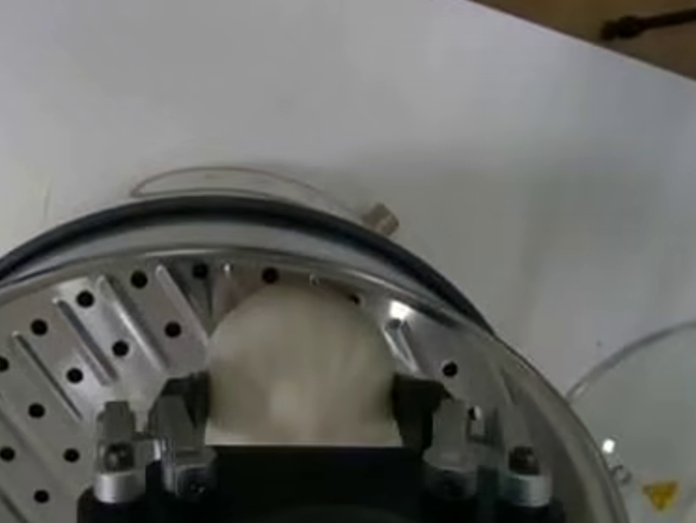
Query: Please determine whether pixel (19, 10) is closer to the camera than pixel (626, 120). (Y/N)
Result: Y
Query: In this picture, how far from the camera is pixel (99, 206)? Answer in cm. Round it.
Result: The depth is 37 centimeters.
Query: Tell me the distance between the camera and pixel (40, 10). Answer in cm. Round it.
Result: The depth is 33 centimeters.
Query: quick check: pixel (131, 253) or pixel (370, 40) closer to cam?
Result: Should be pixel (131, 253).
Query: What's the z-distance of pixel (458, 269) from the camera? Answer in cm. Round it.
Result: 44 centimeters.
